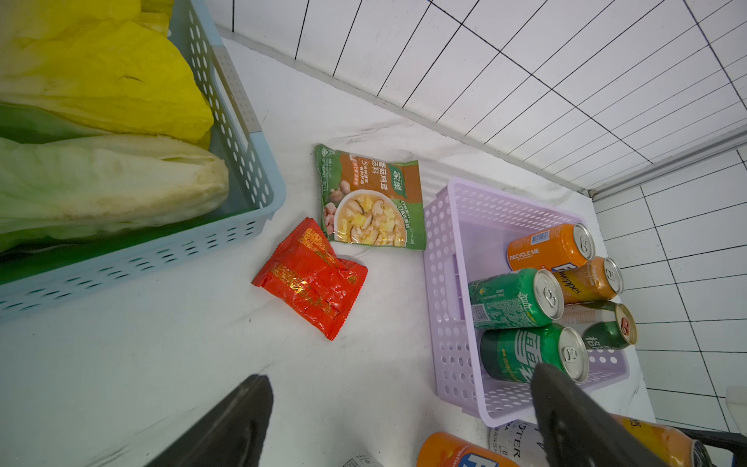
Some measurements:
Operator: From end to end, how long is the crinkled red foil packet located at x=317, y=281?
Robot: 9.8 cm
Operator: Not the pixel distance, the real one: how far is the white can located at x=514, y=440 from the lilac basket located at x=476, y=218?
Robot: 27.7 cm
